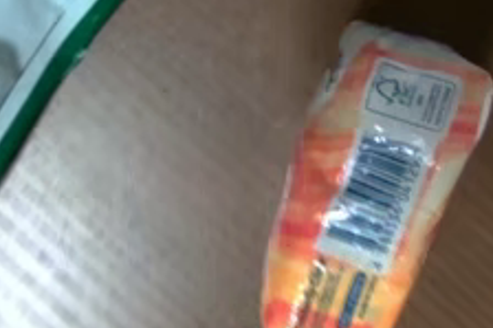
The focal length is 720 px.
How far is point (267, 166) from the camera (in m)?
0.202
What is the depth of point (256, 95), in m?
0.200
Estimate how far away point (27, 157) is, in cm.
20.3
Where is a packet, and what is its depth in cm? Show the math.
Location: (397, 115)
Opposite edges: (289, 170), (432, 233)
Apparent size = sqrt((432 - 289)^2 + (233 - 170)^2) = 156 px
Physical size: about 3.4 cm
Distance from the camera = focal length * physical size / apparent size = 720 * 3.4 / 156 = 15.7 cm
